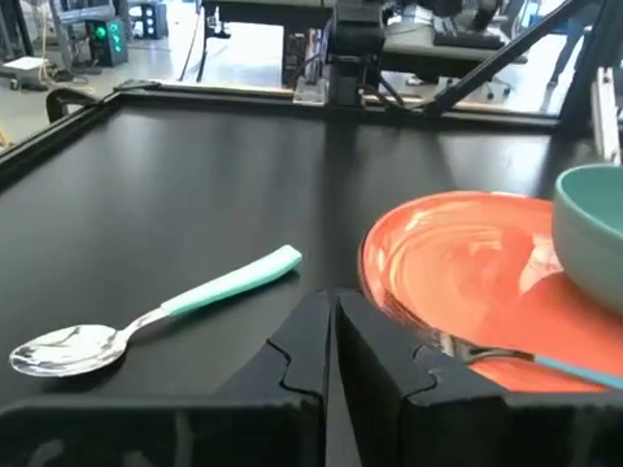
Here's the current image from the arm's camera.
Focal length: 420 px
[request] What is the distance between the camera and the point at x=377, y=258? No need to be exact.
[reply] 0.31 metres
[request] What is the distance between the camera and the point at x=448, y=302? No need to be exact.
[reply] 0.29 metres
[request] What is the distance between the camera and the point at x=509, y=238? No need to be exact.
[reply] 0.37 metres
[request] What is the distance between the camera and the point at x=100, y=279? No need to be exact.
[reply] 0.30 metres
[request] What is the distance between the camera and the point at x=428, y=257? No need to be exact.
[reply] 0.33 metres
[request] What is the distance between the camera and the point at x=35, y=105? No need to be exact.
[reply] 3.16 metres
